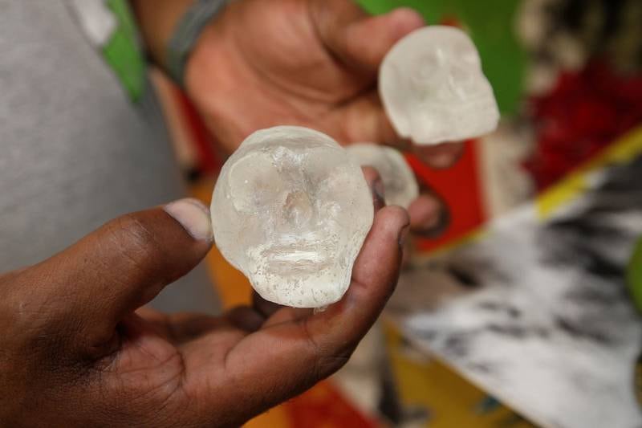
Input: The large translucent skull seen at (292, 214): more than 20 centimetres from the lens or not? (yes/no)
Output: Yes
Input: the surface at (116, 249) further from lens than the surface at (31, 71)
(yes/no)
Output: No
Input: Find the depth of the surface at (468, 336).
Output: Roughly 41.9 centimetres.
